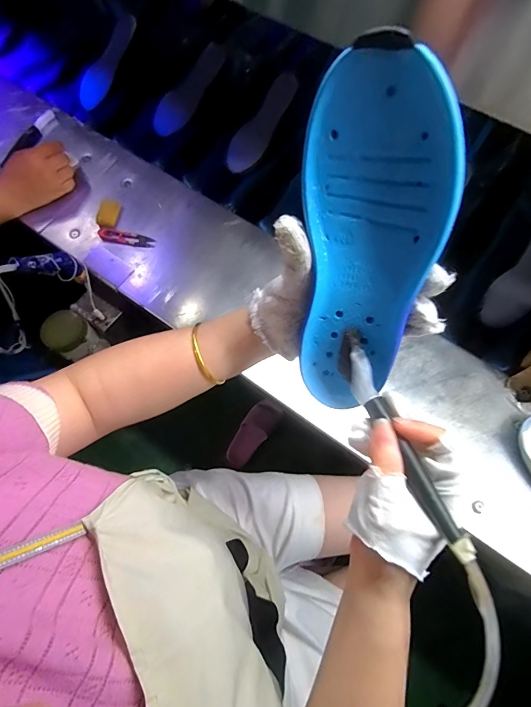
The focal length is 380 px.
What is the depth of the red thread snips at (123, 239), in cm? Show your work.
Edge pixels: (97, 232), (155, 243)
Physical size ≈ 10.5 cm
Size in the image = √((155 - 97)² + (243 - 232)²) = 59 px
Depth = focal length × physical size / size in the image = 380 × 10.5 / 59 = 67.6 cm
